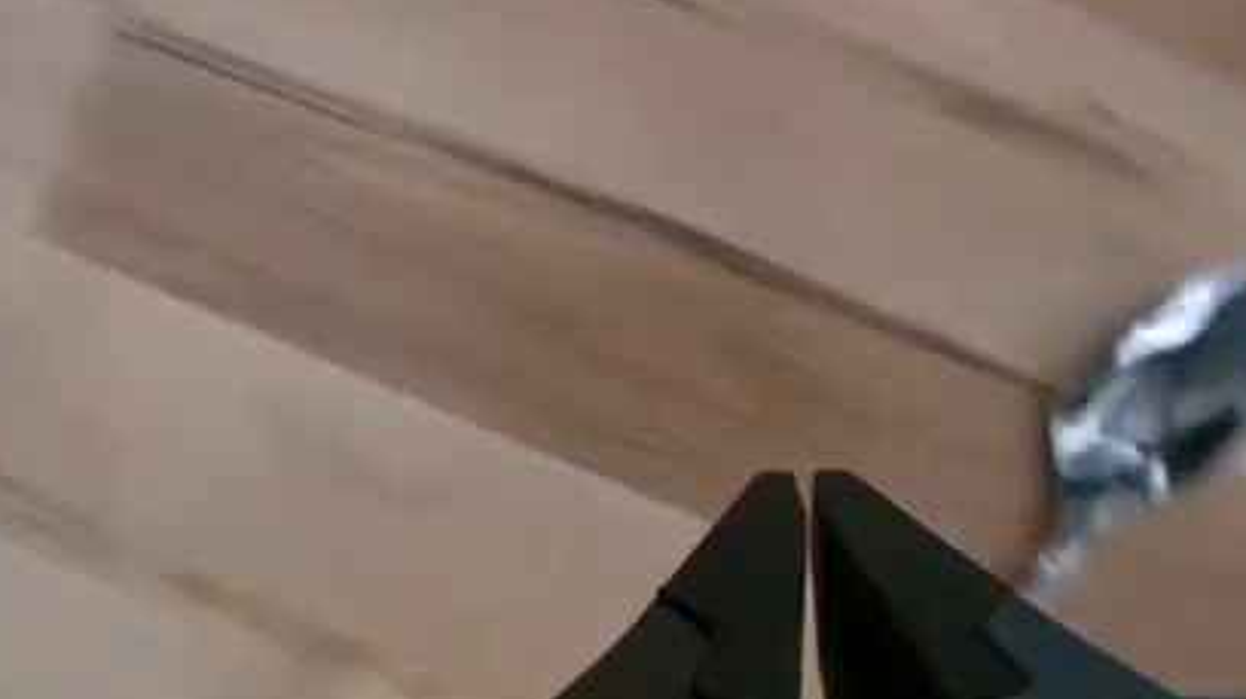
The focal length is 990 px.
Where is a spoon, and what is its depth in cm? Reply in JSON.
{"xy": [1162, 407], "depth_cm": 16.0}
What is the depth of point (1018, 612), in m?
0.071
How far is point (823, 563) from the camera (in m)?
0.086
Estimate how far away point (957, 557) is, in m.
0.082
